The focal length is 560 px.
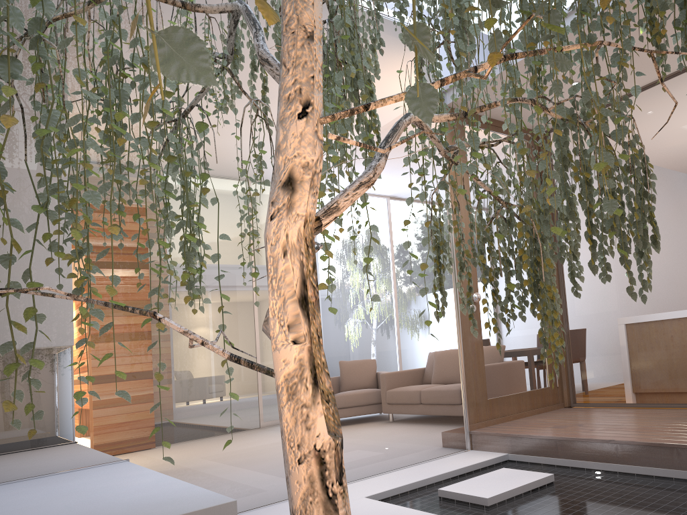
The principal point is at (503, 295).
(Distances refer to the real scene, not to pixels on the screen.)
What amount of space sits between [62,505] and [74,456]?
880 mm

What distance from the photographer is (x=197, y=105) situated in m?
1.60

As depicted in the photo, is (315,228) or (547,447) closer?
(315,228)

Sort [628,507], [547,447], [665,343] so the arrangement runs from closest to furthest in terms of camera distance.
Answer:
[628,507]
[547,447]
[665,343]

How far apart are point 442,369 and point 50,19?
3058mm

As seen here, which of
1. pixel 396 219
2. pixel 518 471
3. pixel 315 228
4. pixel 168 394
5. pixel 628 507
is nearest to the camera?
pixel 315 228

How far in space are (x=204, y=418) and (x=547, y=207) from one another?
2.29 m

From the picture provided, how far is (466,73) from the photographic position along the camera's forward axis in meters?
1.00

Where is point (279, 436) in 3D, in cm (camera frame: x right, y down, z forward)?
(-124, 79, 317)

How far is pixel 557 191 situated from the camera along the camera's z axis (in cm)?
188

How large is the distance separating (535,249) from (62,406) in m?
2.30

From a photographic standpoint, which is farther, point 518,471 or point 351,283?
point 351,283

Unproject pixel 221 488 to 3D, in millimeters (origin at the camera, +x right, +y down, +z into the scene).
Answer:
(-1444, 1003, 2933)

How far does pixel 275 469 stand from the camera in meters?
3.14

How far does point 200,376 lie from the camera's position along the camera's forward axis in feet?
9.62

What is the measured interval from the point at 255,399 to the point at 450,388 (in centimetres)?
136

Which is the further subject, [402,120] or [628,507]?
[628,507]

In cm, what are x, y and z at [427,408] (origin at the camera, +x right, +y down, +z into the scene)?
(-50, 78, 389)

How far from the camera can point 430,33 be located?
51 cm

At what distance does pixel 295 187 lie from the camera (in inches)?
37.1

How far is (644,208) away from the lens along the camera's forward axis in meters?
1.46

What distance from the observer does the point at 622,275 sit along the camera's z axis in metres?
4.50

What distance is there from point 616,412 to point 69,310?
343 cm
